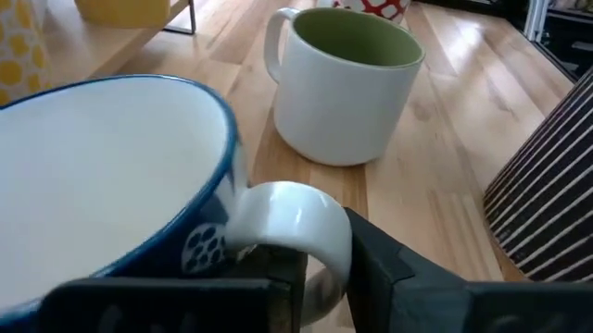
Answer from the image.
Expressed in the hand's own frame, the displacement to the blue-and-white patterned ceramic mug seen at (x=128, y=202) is 5 centimeters to the left, 3 centimeters up and 4 centimeters back.
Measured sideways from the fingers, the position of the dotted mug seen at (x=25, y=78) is 15 centimeters to the left.
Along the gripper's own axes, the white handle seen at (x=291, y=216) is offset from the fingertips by 1 centimeter to the left, 2 centimeters up and 3 centimeters back.
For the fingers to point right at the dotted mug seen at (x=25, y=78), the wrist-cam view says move up.
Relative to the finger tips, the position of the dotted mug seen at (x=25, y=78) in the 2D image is higher.
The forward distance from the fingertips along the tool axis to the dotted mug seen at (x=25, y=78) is 6 centimeters.
